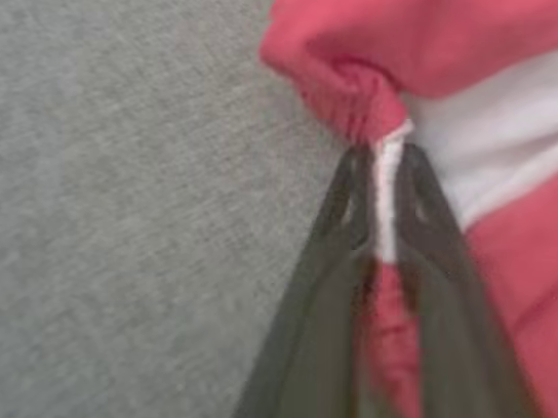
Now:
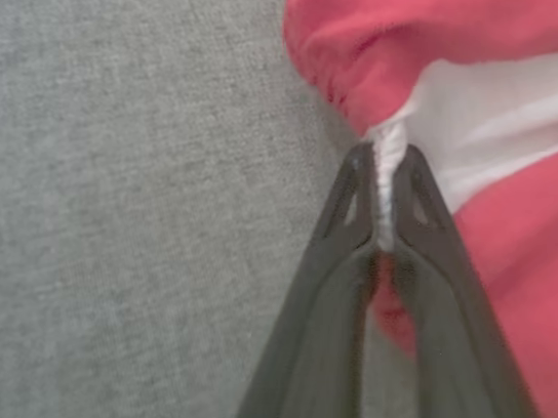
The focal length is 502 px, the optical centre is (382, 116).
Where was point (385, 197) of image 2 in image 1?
moved
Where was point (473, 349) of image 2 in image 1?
on the gripper
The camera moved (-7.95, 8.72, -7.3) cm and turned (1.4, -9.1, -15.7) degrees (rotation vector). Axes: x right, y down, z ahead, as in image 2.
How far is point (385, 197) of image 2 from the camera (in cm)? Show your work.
Match in image 1: it moved, so can't triangulate
Depth by eye ≈ 8.8 cm
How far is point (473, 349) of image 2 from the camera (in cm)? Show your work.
Match in image 1: it moves with the camera, so can't triangulate
Depth by eye ≈ 6.1 cm
